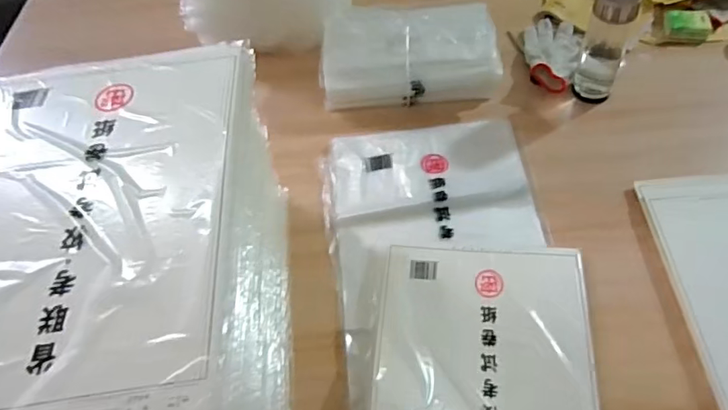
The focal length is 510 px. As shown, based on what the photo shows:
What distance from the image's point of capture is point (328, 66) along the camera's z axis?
0.855 metres

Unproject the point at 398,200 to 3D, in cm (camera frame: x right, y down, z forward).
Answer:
(5.4, -0.7, 76.5)

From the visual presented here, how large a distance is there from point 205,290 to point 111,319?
6.7 cm

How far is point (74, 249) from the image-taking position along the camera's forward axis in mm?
437

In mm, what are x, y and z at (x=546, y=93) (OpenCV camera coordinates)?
(319, -195, 865)

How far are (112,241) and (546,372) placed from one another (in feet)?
1.546

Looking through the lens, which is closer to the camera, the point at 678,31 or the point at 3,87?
the point at 3,87

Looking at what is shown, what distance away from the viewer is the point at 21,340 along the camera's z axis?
39.5cm

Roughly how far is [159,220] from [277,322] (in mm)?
255

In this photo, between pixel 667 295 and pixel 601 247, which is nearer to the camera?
pixel 667 295

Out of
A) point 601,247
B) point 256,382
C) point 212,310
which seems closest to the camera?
point 212,310

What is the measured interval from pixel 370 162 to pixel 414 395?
1.211ft

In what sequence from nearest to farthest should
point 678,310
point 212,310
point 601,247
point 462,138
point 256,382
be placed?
point 212,310 → point 256,382 → point 678,310 → point 601,247 → point 462,138

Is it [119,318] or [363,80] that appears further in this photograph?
[363,80]

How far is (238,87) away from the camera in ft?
1.735

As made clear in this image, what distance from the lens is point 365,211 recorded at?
762 mm

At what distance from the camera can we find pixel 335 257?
28.67 inches

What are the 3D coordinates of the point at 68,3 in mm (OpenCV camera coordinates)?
(-640, -441, 1193)

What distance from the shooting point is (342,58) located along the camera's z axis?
2.803 feet

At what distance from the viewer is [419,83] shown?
0.820 meters

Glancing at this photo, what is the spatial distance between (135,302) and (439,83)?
0.575 meters

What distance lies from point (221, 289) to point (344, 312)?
11.62 inches

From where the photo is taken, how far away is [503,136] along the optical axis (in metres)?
0.793
